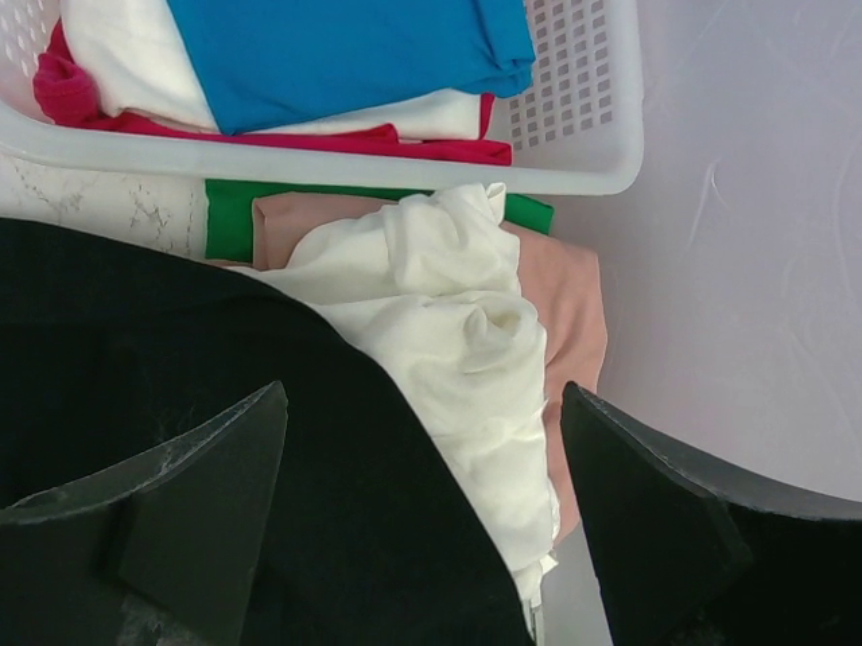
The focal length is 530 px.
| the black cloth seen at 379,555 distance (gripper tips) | 0.13 m |
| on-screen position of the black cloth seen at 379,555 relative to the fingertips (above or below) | below |
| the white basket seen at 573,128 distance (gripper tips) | 0.28 m |
